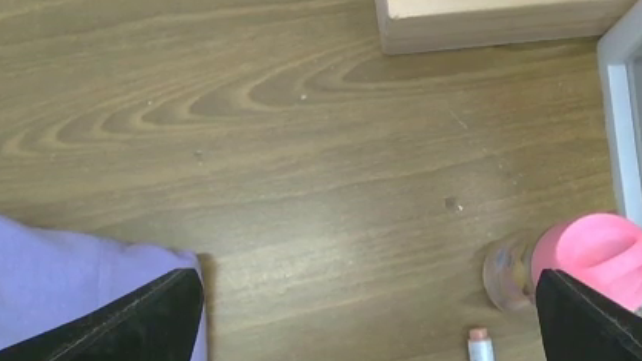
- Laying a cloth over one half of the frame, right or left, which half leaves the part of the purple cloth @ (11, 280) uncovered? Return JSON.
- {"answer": "right"}
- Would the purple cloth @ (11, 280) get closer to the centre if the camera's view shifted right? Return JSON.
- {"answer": "no"}
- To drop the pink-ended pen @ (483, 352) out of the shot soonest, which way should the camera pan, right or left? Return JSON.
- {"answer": "left"}
